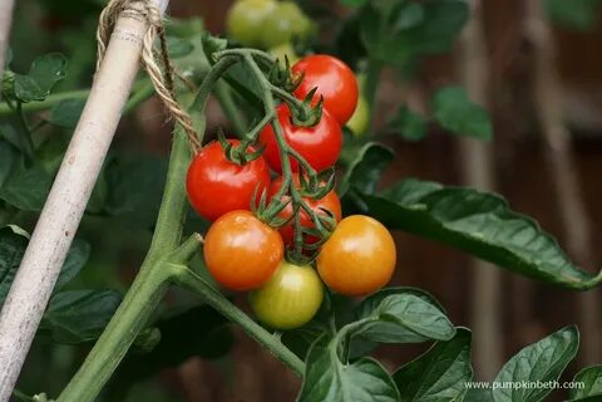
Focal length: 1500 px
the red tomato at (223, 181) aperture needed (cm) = 3.0
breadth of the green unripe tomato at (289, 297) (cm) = 2.7
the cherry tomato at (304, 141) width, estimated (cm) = 3.0
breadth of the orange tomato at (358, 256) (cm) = 2.9
